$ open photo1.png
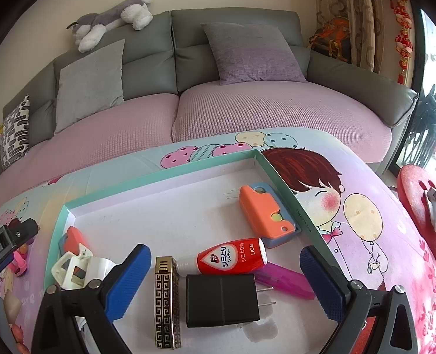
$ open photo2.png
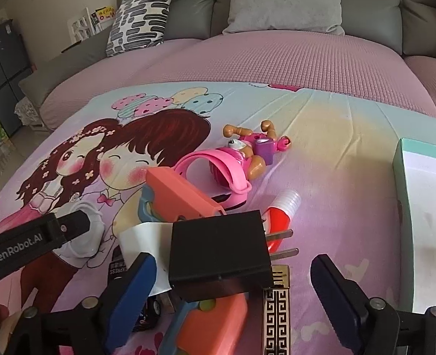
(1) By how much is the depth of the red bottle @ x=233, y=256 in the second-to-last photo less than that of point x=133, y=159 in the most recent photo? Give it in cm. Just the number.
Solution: 12.8
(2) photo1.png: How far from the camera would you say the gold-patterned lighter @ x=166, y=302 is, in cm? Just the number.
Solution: 10.7
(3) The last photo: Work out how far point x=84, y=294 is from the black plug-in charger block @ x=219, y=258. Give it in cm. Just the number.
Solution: 13.1
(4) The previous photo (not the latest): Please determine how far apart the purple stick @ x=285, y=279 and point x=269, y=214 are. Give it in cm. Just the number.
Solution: 6.2
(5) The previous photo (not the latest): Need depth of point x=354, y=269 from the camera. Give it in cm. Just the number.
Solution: 11.7
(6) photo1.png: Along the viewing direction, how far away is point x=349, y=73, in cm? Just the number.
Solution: 59.0
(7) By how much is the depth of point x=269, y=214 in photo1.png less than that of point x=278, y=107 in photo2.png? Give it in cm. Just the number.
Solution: 11.0
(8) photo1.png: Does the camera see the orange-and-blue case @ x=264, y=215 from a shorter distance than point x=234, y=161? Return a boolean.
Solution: True
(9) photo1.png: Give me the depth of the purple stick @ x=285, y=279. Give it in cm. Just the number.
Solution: 12.2
